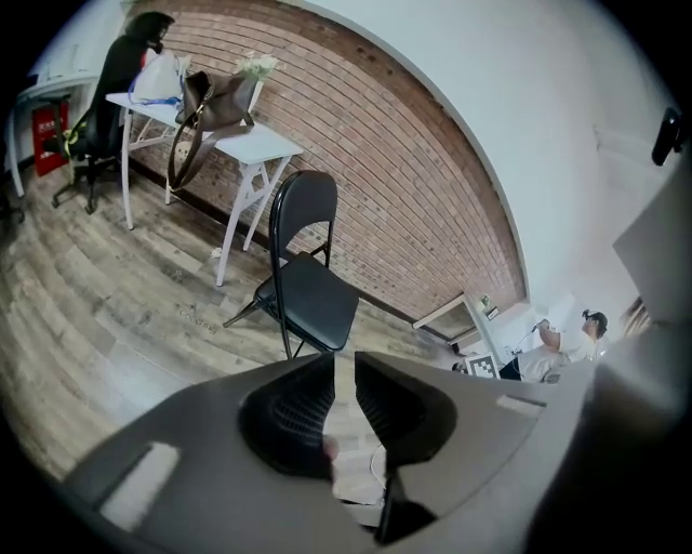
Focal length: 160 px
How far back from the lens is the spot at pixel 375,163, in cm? Its depth is about 80.9 centimeters.
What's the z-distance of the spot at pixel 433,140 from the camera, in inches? Around 27.3 inches.
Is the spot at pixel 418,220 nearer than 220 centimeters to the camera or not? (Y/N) Y.
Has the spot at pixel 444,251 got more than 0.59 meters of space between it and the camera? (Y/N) Y.
